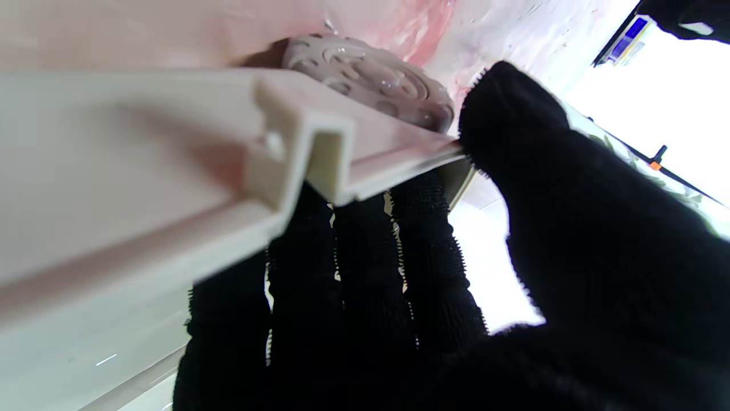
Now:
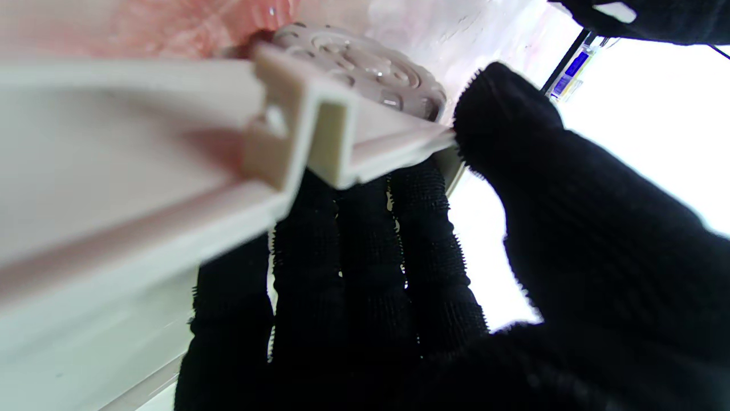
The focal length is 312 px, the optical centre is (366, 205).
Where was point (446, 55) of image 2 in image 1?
[526, 27]
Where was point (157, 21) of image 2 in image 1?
[398, 22]
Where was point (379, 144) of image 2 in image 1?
moved
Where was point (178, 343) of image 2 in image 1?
hidden
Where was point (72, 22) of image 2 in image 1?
[372, 26]
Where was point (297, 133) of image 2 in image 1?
moved
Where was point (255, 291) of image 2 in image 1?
on the gripper
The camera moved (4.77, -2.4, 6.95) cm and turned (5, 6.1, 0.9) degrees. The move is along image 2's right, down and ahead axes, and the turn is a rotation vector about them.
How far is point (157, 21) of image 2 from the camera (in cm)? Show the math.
Same point in image 1: (398, 22)
Lens distortion: small
With the camera's turn undone = (398, 22) rotated by (-5, -6.1, -0.9) degrees = (361, 57)
Shift in x = 361 - 157 = 204 px
Pixels from centre = 361 - 366 = -5 px
Depth = (focal length * move right - pixels from centre * move ahead) / shift = (312 * 4.77 - (-5) * 6.95) / 204 = (1488.24 - (-34.75)) / 204 = 1522.99 / 204 = 7.5 cm
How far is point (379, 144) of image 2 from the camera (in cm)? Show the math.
Same point in image 1: it moved, so can't triangulate
Estimated depth ≈ 7.6 cm
